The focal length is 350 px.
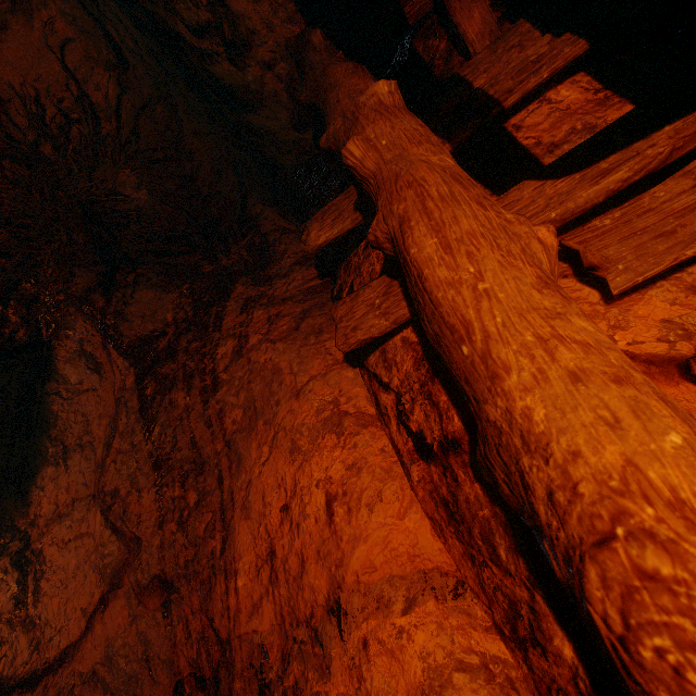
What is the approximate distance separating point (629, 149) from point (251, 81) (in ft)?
8.34

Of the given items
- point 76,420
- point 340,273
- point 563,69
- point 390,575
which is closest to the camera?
point 390,575

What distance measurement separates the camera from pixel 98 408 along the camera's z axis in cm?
293

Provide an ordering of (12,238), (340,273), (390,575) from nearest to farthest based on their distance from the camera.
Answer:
(390,575) → (340,273) → (12,238)

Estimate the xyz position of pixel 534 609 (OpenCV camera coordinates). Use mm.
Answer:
(460, 645, 858)

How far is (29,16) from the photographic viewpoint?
2.05 m

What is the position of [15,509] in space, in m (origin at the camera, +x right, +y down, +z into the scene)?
(-2.67, 1.30, 2.79)

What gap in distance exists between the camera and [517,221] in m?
0.90

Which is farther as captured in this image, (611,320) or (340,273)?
(340,273)

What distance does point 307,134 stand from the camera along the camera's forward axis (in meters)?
2.91

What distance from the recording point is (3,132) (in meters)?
2.23

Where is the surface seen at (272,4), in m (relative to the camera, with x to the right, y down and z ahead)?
(-0.48, -2.19, 2.22)

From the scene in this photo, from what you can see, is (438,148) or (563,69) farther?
(563,69)

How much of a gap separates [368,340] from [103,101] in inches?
103

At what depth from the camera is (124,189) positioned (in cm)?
267

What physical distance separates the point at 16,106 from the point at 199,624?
321 centimetres

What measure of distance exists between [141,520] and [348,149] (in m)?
2.37

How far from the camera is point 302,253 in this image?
8.86 ft

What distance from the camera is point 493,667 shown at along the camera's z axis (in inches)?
35.0

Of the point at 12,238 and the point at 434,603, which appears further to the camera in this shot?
the point at 12,238

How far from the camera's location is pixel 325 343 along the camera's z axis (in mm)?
1890

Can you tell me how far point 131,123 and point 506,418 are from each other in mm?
3146

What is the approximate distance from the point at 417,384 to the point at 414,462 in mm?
280
